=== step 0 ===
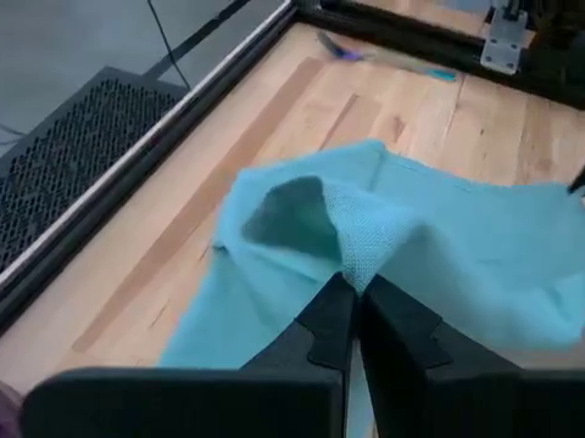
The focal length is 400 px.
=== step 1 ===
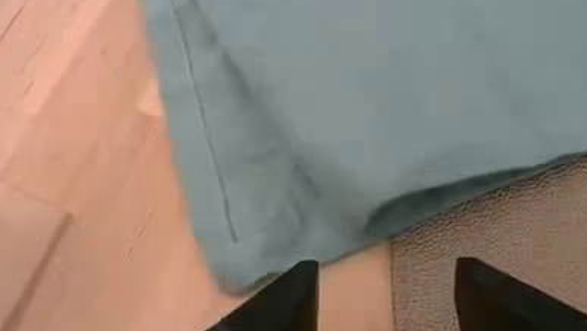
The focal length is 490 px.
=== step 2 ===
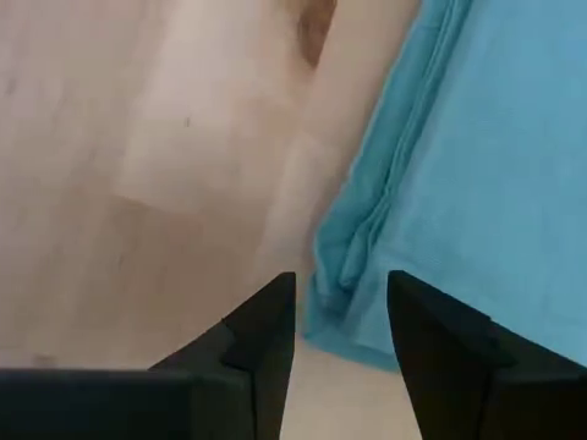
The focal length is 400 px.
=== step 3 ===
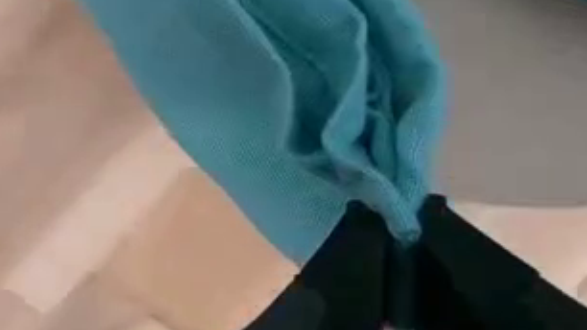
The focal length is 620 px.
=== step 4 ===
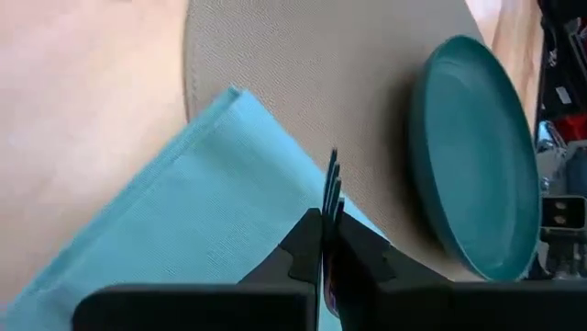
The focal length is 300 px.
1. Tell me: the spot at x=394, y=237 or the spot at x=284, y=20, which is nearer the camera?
the spot at x=284, y=20
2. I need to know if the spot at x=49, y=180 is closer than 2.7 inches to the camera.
no
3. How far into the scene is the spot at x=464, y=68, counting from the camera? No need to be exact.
11 inches
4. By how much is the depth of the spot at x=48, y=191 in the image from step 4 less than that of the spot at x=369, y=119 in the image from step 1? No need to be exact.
3 inches
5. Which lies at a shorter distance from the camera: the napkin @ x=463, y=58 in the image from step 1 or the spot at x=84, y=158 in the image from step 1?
the napkin @ x=463, y=58 in the image from step 1
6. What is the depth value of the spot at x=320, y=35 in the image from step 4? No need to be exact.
7 inches
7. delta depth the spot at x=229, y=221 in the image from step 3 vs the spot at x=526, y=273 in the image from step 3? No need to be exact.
5 inches
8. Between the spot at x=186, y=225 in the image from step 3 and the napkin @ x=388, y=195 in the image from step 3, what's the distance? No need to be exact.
4 inches
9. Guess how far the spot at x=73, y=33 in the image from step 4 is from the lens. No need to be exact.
4 inches
